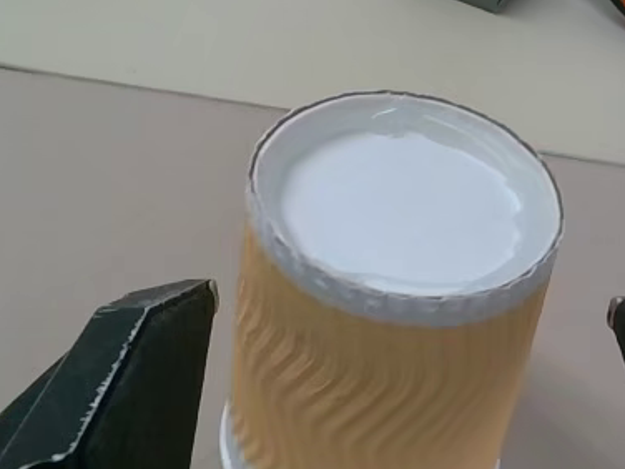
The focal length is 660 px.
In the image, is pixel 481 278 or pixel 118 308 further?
pixel 481 278

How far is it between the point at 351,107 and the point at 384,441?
63 millimetres

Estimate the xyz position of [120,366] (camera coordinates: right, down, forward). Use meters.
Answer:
(-0.019, 0.013, 0.068)

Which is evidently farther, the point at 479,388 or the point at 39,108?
the point at 39,108

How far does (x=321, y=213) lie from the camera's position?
4.37 inches

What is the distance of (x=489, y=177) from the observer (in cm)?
12.2

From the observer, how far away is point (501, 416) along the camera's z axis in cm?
12.6

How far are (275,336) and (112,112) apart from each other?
0.175 meters

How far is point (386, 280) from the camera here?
0.100m

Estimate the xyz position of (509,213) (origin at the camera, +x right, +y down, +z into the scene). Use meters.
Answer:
(0.035, -0.004, 0.114)

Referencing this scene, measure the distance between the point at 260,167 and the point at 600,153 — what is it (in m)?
0.191

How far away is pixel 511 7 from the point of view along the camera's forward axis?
0.347 meters

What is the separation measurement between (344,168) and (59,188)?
14.0cm

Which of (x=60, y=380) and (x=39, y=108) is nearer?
(x=60, y=380)

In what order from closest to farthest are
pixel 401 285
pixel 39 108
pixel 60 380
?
1. pixel 60 380
2. pixel 401 285
3. pixel 39 108

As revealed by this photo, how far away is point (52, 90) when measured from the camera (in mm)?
269

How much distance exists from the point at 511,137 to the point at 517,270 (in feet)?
0.113

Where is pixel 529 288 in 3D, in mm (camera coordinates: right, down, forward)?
(36, 9, 105)

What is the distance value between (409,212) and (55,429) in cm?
6.9

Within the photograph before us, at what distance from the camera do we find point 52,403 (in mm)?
64

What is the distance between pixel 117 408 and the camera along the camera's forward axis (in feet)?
0.212

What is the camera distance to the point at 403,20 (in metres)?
0.328

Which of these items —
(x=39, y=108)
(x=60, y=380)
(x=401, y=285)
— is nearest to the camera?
(x=60, y=380)
